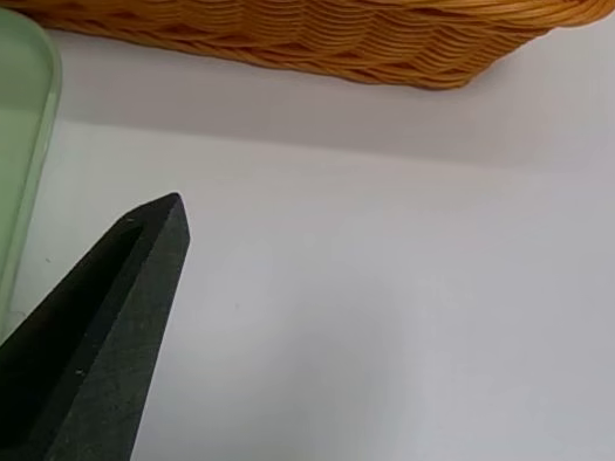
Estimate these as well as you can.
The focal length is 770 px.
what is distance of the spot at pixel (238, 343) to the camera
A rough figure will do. The camera is 29 centimeters from the spot at pixel (238, 343).
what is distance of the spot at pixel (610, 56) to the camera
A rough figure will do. The camera is 39 centimeters from the spot at pixel (610, 56).
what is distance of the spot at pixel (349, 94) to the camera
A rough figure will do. The camera is 36 centimeters from the spot at pixel (349, 94).
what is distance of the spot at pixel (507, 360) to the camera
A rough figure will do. The camera is 29 centimeters from the spot at pixel (507, 360).
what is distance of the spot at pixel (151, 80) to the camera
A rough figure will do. The camera is 35 centimeters from the spot at pixel (151, 80).
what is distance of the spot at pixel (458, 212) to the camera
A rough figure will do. The camera is 33 centimeters from the spot at pixel (458, 212).
